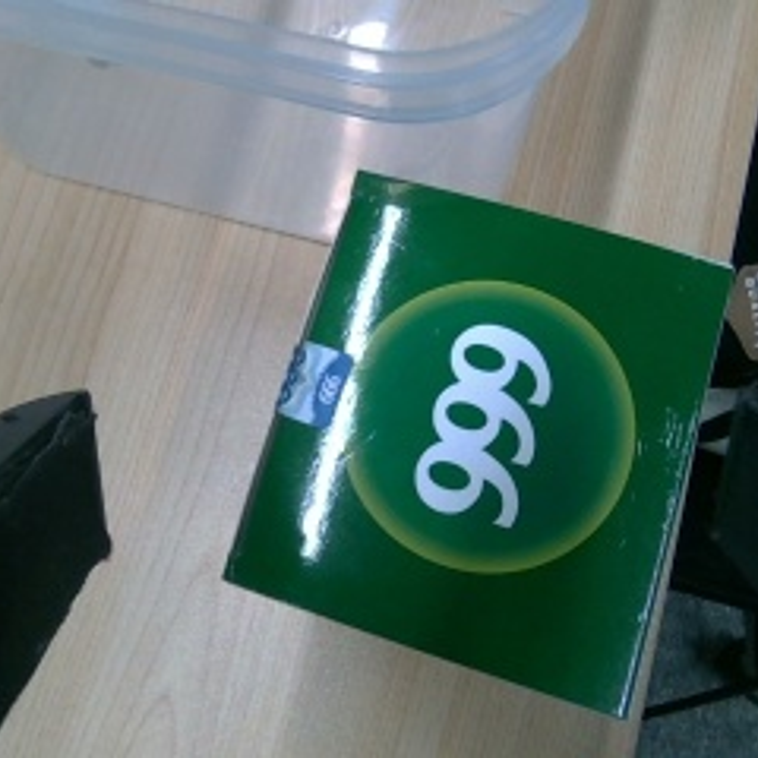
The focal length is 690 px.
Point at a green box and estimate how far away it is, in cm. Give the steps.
Pixel: (462, 516)
Edges: (424, 648), (558, 223)
Size in the image = √((558 - 424)² + (648 - 223)²) = 446 px
True size ≈ 8.2 cm
Distance = focal length × true size / size in the image = 690 × 8.2 / 446 = 12.7 cm
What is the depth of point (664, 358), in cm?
12.5
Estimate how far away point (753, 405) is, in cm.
8.4
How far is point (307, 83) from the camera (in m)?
0.124
